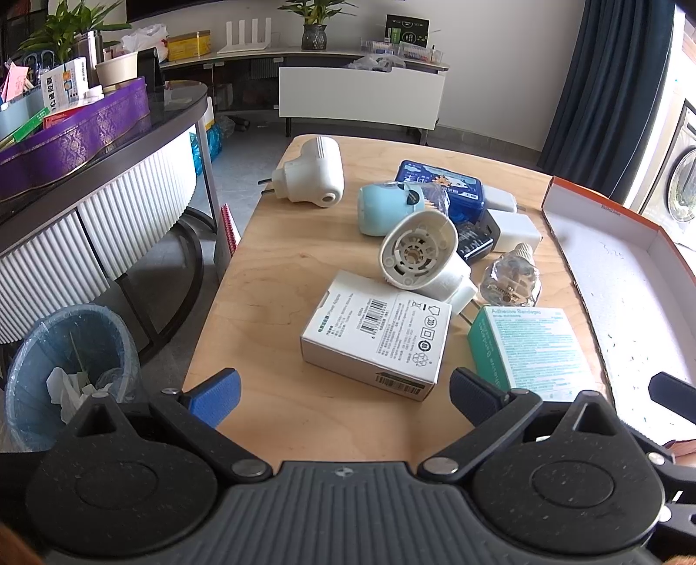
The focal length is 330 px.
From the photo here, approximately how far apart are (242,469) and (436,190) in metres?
0.211

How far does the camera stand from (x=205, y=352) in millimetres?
160

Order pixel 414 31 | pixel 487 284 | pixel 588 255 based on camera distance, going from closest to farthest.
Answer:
pixel 487 284 < pixel 588 255 < pixel 414 31

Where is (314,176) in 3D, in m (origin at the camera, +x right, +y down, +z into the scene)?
(-0.022, -0.096, 0.236)

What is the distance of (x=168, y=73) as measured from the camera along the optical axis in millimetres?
874

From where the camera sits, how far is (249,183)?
0.941 meters

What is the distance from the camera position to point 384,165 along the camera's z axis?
0.329m

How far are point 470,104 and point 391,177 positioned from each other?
4.119ft

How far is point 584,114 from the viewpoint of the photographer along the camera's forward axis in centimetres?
84.4

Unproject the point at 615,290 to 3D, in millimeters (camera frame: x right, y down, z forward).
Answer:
(248, -12, 224)

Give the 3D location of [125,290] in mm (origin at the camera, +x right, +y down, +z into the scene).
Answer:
(-319, -18, 404)

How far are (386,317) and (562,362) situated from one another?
0.097 meters

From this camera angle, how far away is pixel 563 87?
990mm

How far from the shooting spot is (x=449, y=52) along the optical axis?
100.4cm

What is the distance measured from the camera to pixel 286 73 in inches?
32.34

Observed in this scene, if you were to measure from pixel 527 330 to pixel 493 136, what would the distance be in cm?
150.0

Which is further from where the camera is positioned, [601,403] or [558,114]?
[558,114]

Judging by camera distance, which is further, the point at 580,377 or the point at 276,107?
the point at 276,107

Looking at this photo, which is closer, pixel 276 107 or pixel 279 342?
pixel 279 342

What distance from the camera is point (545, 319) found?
0.159 m

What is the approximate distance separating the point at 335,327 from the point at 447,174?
19.3 cm

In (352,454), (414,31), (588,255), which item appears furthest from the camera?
(414,31)

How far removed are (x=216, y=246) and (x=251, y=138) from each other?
2.658 feet
